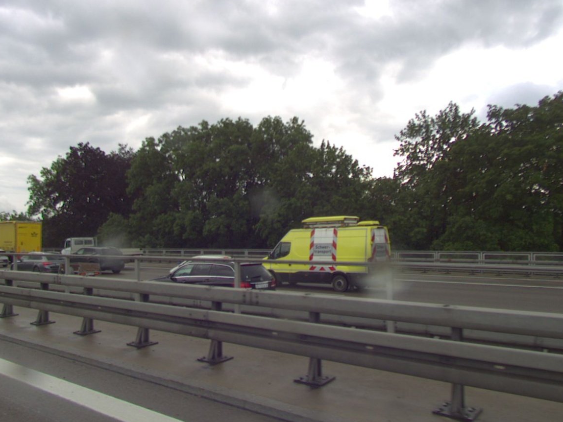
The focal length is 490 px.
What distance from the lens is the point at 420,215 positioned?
47.0m

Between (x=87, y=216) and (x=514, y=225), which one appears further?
(x=87, y=216)

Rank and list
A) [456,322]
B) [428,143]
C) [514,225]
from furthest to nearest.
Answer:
1. [428,143]
2. [514,225]
3. [456,322]

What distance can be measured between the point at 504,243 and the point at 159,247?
116 ft

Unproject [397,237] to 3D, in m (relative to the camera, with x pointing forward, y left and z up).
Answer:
(20.16, -4.63, -1.04)

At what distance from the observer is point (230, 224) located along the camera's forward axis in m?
48.1

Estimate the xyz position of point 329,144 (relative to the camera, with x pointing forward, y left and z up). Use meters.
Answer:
(46.12, -4.29, 5.96)

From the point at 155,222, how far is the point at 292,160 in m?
18.6

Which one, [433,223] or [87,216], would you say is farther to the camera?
[87,216]

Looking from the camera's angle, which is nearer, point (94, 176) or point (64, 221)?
point (64, 221)

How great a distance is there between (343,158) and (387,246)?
2641 cm

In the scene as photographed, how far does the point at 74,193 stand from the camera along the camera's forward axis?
227 feet

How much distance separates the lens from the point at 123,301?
11481 mm

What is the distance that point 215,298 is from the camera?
1350 centimetres

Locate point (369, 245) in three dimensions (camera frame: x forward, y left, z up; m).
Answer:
(19.07, -3.33, -1.30)

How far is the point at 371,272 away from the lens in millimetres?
18900

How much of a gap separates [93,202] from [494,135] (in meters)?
51.5

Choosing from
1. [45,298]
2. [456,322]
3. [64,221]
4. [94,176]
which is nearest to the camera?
[456,322]

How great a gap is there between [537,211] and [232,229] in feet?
84.1

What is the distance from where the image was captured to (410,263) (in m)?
5.72

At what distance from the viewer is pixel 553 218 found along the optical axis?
3744 cm

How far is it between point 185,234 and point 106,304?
4652 cm

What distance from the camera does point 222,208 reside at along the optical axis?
48547 mm
